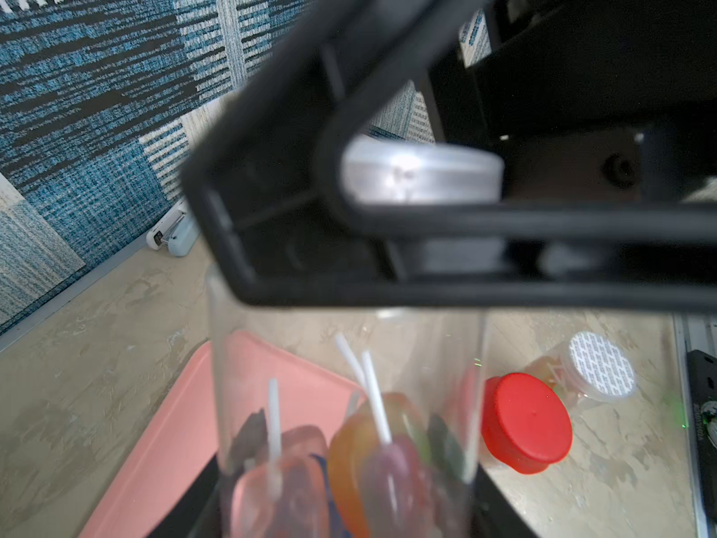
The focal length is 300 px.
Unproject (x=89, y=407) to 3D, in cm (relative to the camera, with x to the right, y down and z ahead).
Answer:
(-27.7, 13.3, 30.1)

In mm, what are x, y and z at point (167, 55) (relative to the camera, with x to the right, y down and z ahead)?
(-253, -264, 380)

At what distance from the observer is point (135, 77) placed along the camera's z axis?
0.36 metres

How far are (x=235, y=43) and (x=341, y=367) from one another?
0.56m

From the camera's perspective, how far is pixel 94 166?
14.27 inches

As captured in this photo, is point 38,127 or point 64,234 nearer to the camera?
point 38,127

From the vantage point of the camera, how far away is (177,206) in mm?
429

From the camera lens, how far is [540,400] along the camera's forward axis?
10.07 inches

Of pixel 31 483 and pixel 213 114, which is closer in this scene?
pixel 31 483

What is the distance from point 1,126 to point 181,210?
0.18 metres

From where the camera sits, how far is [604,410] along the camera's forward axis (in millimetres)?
365

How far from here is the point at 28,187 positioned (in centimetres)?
31.3

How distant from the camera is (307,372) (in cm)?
6.0

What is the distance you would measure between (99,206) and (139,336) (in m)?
0.18

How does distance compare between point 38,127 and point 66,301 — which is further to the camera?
point 66,301

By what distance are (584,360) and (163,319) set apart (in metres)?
0.44

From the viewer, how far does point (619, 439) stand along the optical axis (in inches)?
13.75

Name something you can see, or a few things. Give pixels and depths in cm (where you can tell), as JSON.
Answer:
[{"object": "clear jar", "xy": [350, 372]}, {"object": "candies", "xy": [373, 448], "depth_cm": 6.0}]
